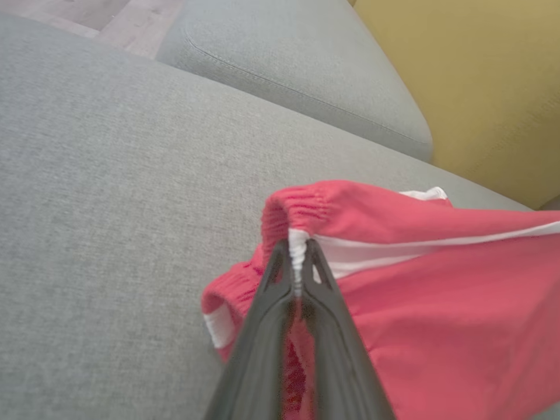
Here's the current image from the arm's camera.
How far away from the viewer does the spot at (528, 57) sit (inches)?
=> Roughly 19.5 inches from the viewpoint.
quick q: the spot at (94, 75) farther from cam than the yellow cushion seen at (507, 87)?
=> no
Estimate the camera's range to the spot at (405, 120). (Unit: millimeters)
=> It's about 564 millimeters away.
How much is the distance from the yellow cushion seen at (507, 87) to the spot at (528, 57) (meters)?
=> I get 0.059 meters.
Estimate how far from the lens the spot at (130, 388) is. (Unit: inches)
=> Maybe 4.7 inches.
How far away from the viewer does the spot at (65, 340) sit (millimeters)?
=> 120 millimeters or so.
